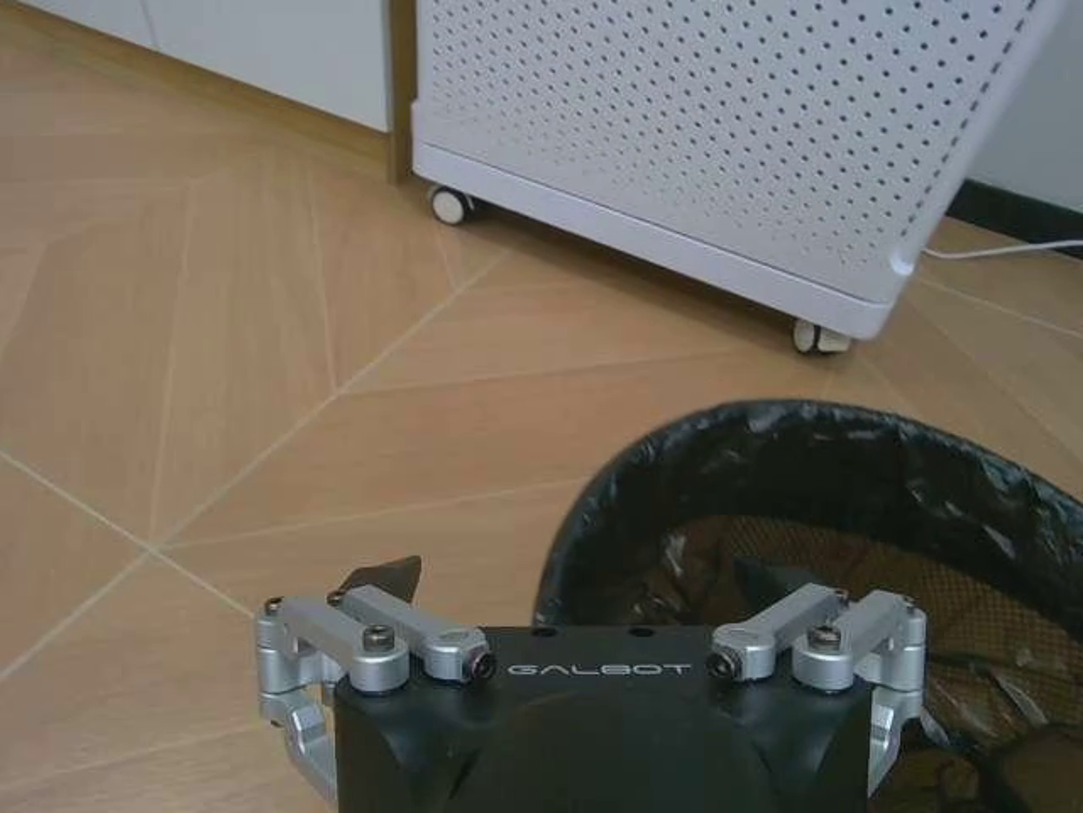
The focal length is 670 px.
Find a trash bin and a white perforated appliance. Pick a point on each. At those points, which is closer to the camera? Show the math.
Trash bin: at (858, 498), depth ~ 29.3 cm
White perforated appliance: at (769, 148), depth ~ 60.1 cm
Compare the depths: 29.3 < 60.1
Closer: trash bin
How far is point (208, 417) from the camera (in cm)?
56.9
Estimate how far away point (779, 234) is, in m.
0.646
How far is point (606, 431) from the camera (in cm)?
61.6
